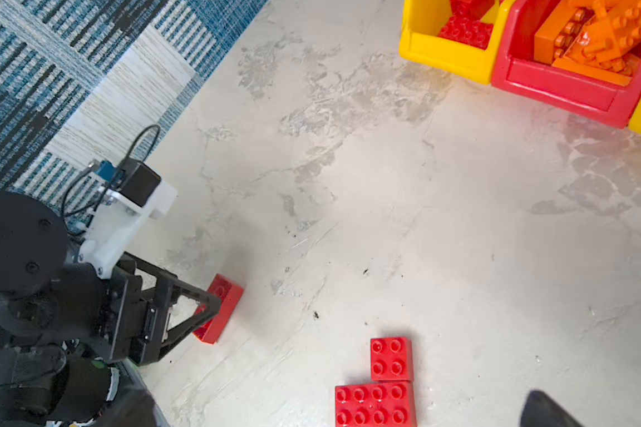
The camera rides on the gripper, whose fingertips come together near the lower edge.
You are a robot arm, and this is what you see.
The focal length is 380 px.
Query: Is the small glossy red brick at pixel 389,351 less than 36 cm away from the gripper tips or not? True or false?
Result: True
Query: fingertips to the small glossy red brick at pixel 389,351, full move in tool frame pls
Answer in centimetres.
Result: In the gripper frame, the offset from the fingertips to the small glossy red brick at pixel 389,351 is 4.7 cm right, 15.8 cm down and 16.8 cm forward.
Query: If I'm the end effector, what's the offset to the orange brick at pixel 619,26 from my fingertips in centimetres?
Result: 22.9 cm right, 7.1 cm up and 26.3 cm forward in the gripper frame.
